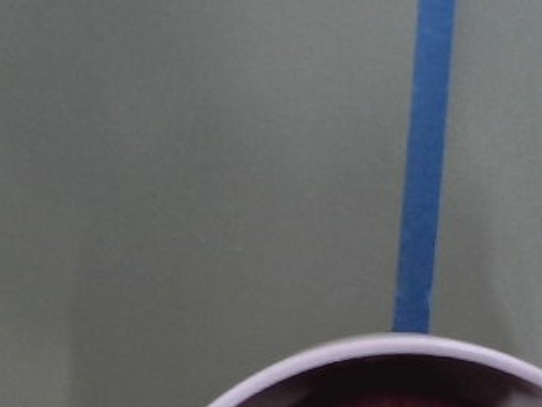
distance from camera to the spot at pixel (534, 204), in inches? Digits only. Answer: 7.7
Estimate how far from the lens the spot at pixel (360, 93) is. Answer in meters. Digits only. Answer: 0.198
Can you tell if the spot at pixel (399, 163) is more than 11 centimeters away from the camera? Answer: yep
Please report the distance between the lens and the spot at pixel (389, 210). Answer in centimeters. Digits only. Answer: 20.0
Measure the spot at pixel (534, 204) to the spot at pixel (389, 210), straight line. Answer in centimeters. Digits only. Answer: 3.9
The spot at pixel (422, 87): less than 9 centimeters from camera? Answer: nope
